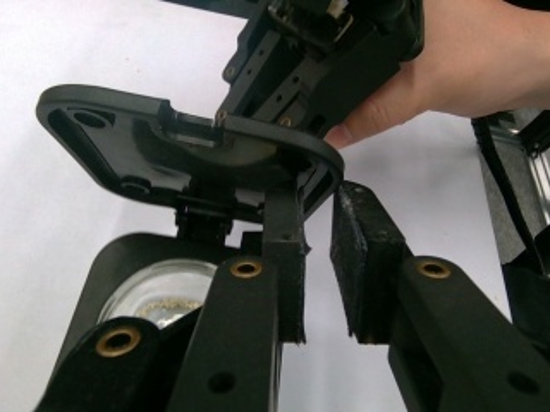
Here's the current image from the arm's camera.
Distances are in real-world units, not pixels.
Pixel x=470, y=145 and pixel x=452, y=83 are 17.4 cm apart.
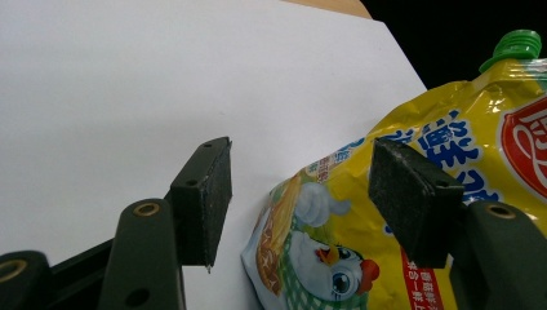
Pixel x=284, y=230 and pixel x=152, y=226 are 11.8 cm apart.
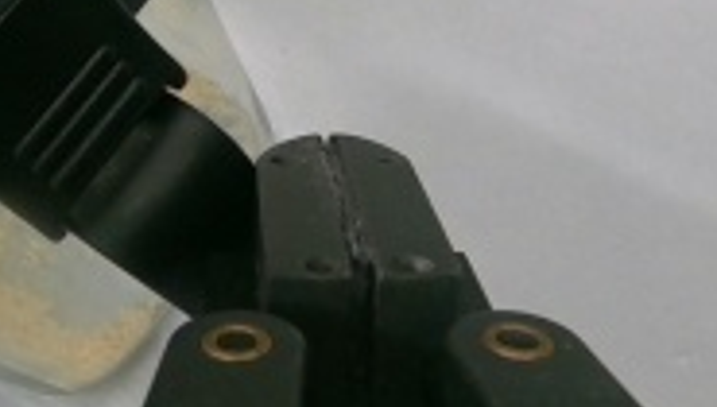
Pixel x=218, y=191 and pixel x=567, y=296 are 8.1 cm apart.
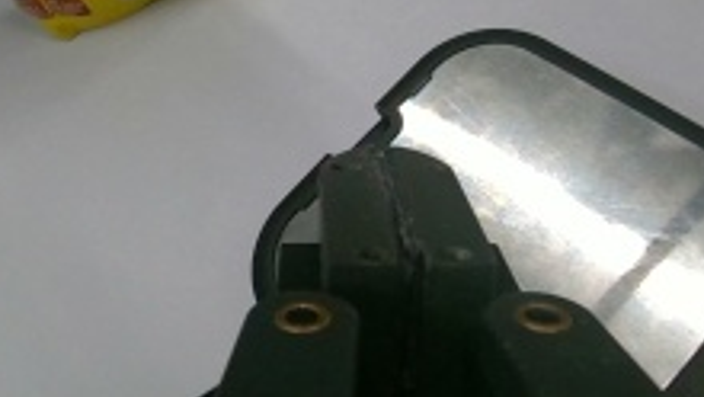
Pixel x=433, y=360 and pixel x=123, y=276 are 18.2 cm apart.
